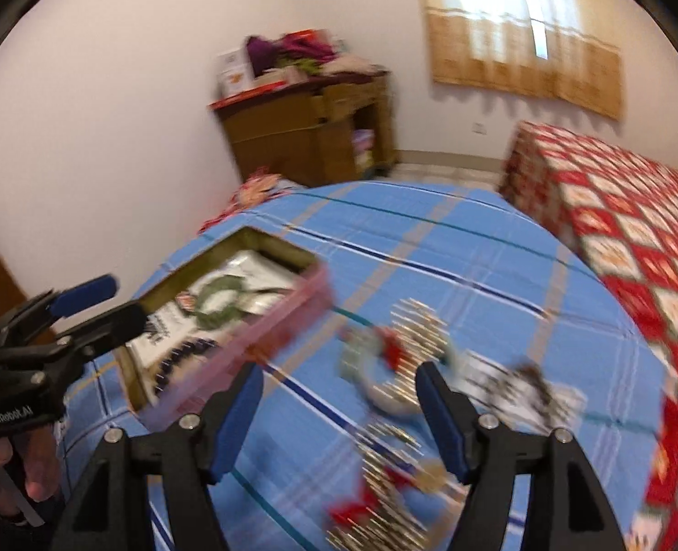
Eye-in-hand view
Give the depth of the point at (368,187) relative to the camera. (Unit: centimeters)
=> 40.6 cm
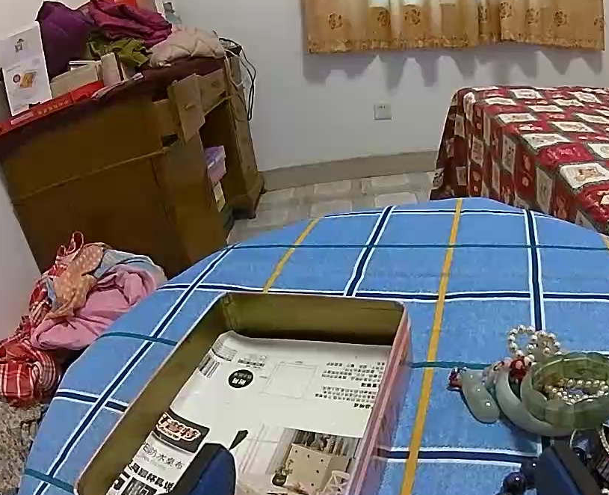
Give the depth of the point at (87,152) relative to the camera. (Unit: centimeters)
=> 119.1 cm
